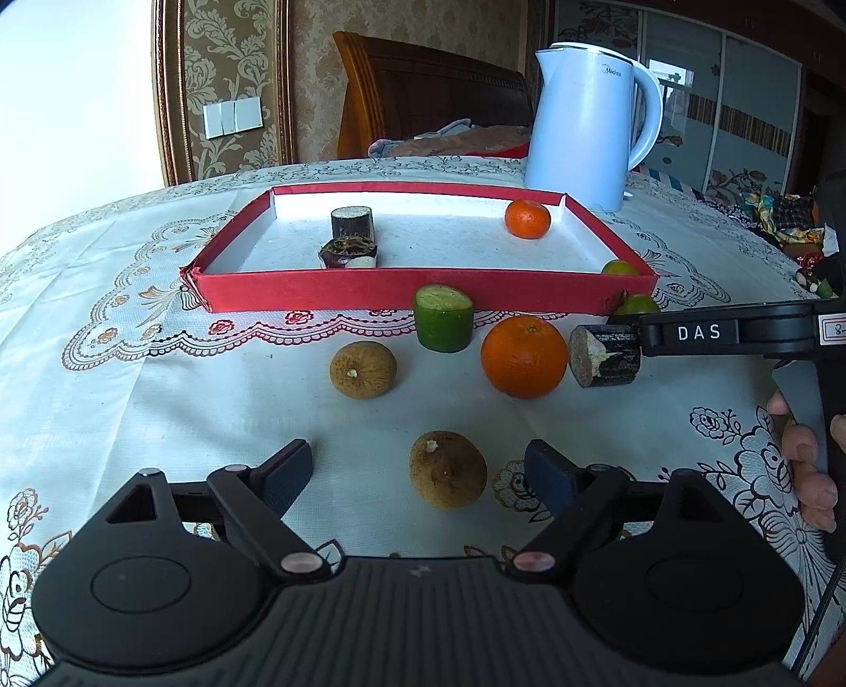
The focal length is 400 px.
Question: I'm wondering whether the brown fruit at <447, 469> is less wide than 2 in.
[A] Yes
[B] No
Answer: A

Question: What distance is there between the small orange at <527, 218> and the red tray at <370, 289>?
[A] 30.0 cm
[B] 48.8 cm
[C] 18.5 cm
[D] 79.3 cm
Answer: C

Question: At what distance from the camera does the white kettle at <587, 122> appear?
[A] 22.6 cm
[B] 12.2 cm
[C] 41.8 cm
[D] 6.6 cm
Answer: C

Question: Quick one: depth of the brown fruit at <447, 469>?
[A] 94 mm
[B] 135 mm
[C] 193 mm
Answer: B

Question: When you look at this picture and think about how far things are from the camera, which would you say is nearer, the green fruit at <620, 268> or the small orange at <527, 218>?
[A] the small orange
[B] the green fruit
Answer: B

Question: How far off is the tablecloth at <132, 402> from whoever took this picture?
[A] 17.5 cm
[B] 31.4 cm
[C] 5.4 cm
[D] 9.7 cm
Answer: A

